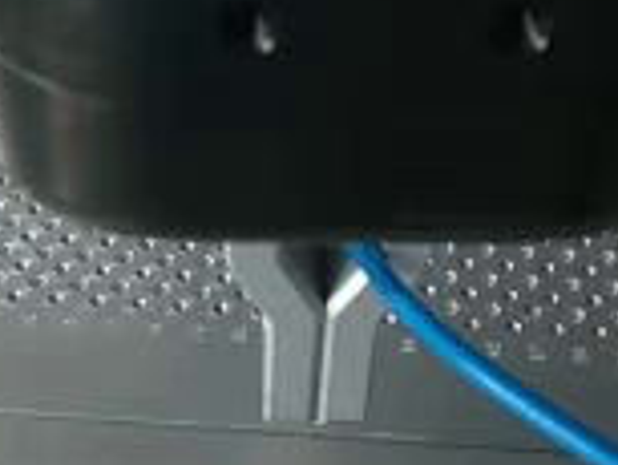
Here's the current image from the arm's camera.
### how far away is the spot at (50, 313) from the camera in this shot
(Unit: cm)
57.5

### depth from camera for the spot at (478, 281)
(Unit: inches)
24.0

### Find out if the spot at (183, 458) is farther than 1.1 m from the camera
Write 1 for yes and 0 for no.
0

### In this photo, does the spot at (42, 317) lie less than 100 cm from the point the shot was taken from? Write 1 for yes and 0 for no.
1

